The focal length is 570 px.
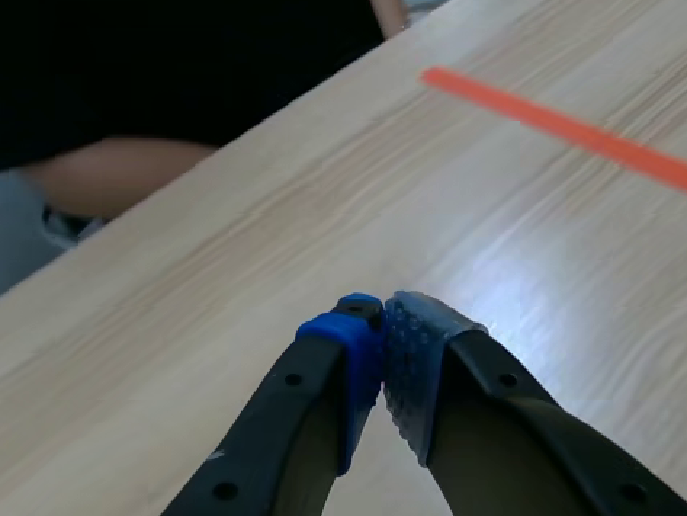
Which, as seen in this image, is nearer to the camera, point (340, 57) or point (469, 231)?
point (469, 231)

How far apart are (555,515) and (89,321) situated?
1.101ft

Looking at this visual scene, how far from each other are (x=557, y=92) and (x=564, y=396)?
22.8cm

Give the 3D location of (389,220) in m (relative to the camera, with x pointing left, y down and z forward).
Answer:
(-0.028, -0.022, 0.345)

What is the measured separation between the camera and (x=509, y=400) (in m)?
0.08

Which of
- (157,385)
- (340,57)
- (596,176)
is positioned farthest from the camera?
(340,57)

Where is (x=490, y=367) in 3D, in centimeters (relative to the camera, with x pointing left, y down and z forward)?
(-2.2, 1.6, 8.5)

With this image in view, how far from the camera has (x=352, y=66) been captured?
1.558ft

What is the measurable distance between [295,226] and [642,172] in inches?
8.01

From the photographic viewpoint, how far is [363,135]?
16.07 inches

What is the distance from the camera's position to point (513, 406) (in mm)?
75

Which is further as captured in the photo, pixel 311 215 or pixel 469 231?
pixel 311 215

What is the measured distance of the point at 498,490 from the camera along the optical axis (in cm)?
7.7

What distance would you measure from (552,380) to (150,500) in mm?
192

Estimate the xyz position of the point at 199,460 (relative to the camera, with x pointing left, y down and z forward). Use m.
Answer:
(0.069, 0.096, 0.266)

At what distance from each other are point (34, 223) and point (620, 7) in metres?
0.58

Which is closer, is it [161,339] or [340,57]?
[161,339]

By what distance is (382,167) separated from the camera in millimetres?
380

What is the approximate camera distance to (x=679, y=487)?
0.21 m

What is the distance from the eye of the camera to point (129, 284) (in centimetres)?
36.1

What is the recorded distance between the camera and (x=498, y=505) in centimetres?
7.7

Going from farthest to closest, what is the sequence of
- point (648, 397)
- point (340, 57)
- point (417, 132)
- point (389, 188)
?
point (340, 57), point (417, 132), point (389, 188), point (648, 397)

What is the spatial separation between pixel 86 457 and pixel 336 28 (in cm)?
49.6
